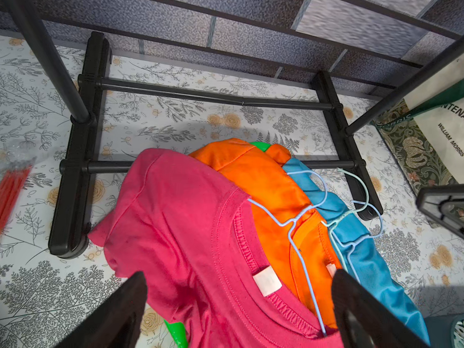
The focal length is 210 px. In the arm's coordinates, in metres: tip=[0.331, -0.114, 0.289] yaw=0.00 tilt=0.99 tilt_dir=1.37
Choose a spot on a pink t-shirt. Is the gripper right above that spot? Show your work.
Pink t-shirt: at (178, 230)
Where the gripper would land: (192, 280)
Offset right in the image ≈ -0.022 m
Offset up in the image ≈ 0.048 m
Image right, in the arm's axes = (cos(yaw), sin(yaw)) = (cos(0.00), sin(0.00)) = (1.000, 0.000)
Image up, in the arm's axes = (-sin(yaw), cos(yaw)) = (0.000, 1.000)
Move = offset right · image right + offset up · image up = -0.022 · (1.000, 0.000) + 0.048 · (0.000, 1.000) = (-0.022, 0.048) m
Target = tip + move = (0.331, -0.114) + (-0.022, 0.048) = (0.309, -0.066) m
Distance to move = √((-0.022)² + 0.048²) = 0.053 m
Lined up (within 0.02 m)? 0.053 ≥ 0.02, so no
